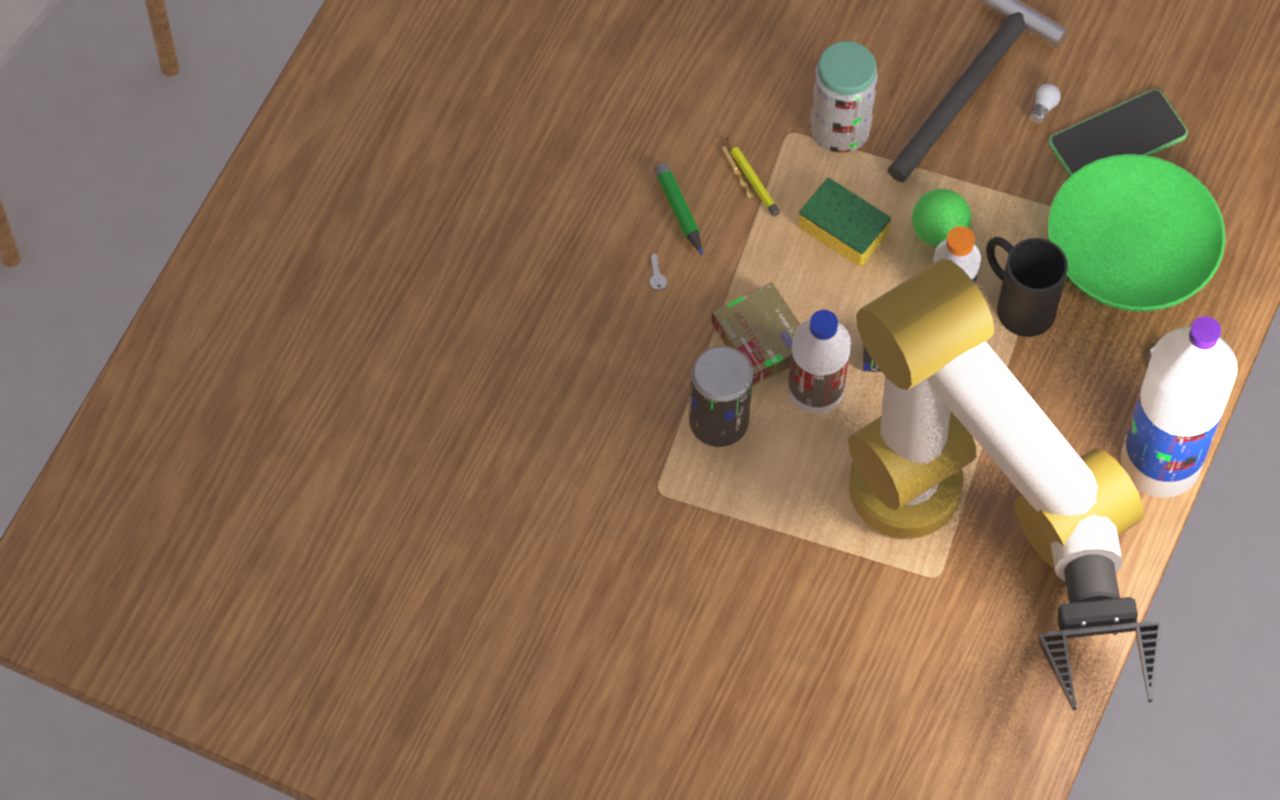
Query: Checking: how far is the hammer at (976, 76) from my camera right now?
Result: Close to 12.5 feet.
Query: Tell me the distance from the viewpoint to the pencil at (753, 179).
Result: It's 12.4 feet away.
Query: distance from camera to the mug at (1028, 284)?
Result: Estimated at 12.2 feet.
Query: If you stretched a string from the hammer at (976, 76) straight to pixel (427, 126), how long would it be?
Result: Roughly 2.1 feet.
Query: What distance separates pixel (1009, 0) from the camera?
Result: I'd estimate 12.6 feet.
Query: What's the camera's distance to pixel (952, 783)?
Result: 11.4 feet or so.
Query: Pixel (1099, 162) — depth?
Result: Around 12.2 feet.
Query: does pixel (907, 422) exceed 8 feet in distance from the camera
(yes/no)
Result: yes
